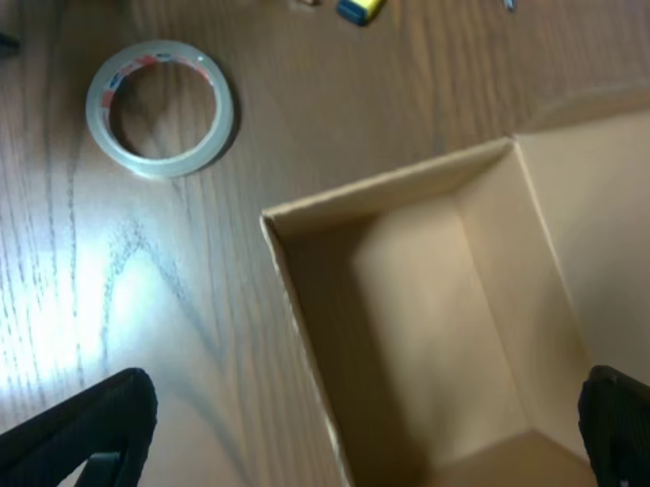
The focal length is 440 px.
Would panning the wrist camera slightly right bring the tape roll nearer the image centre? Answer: no
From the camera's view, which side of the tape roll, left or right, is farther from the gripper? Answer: left
